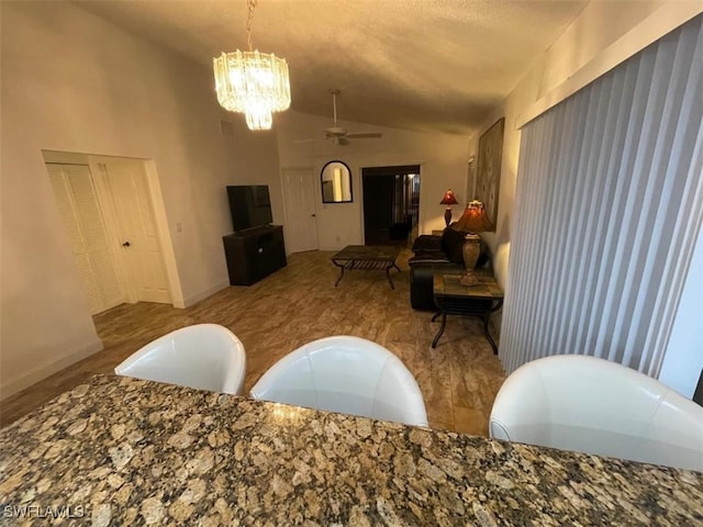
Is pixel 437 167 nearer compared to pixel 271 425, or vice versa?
pixel 271 425

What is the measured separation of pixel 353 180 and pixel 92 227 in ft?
15.4

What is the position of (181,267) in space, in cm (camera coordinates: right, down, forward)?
(-228, 5, 399)

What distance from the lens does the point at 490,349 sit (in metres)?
2.75

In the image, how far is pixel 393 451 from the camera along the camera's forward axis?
28.3 inches

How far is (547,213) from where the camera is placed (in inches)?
68.7

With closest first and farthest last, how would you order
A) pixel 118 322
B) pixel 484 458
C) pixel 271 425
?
pixel 484 458
pixel 271 425
pixel 118 322

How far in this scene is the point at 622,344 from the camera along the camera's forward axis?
1203mm

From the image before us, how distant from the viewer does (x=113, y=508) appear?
2.02 ft

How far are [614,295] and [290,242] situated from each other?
20.5 feet

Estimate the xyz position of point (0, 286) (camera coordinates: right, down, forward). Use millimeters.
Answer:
(-2743, 176, 2324)

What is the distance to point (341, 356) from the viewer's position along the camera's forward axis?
1.18 m

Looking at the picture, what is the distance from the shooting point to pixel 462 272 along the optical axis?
3.30m

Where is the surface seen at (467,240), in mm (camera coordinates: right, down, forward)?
(1083, -210, 2779)

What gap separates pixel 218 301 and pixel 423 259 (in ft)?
9.59

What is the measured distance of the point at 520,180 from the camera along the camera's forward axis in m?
2.12

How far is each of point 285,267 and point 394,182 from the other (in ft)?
16.1

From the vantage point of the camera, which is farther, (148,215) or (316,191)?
(316,191)

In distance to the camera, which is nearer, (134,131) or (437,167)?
(134,131)

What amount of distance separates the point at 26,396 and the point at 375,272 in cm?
420

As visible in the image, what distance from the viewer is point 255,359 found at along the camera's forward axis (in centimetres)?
273

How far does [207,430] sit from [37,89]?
338 cm

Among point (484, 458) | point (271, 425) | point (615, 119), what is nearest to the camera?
point (484, 458)
